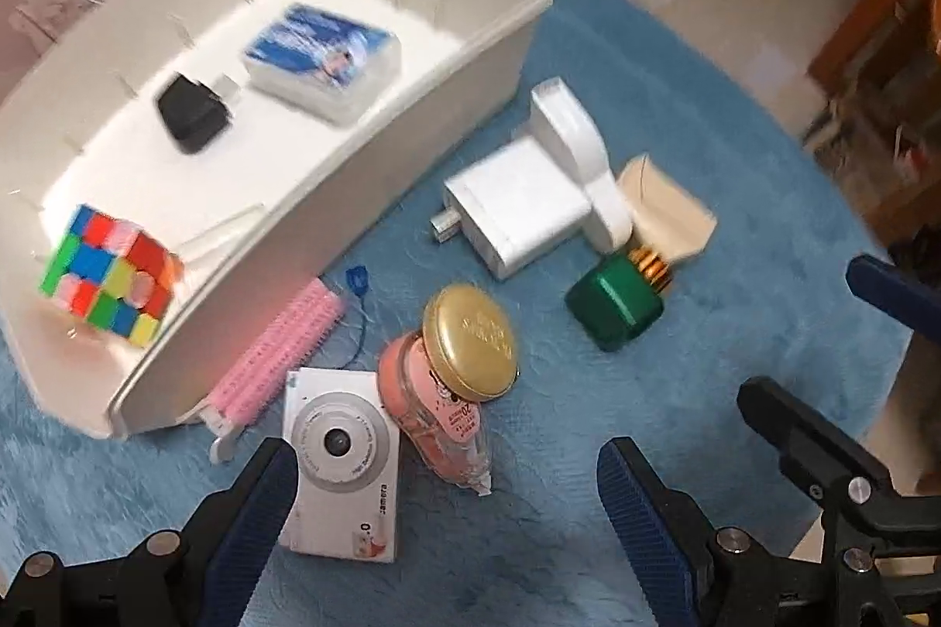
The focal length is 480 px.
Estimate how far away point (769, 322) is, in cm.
23.3
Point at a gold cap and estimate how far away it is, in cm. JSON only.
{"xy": [469, 344], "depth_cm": 19.9}
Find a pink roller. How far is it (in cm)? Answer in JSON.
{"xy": [279, 356], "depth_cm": 21.5}
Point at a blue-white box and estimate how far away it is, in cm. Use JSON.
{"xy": [324, 62], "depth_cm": 23.8}
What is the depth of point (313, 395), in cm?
21.2
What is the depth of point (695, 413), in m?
0.223
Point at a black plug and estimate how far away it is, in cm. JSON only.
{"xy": [192, 112], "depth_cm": 24.6}
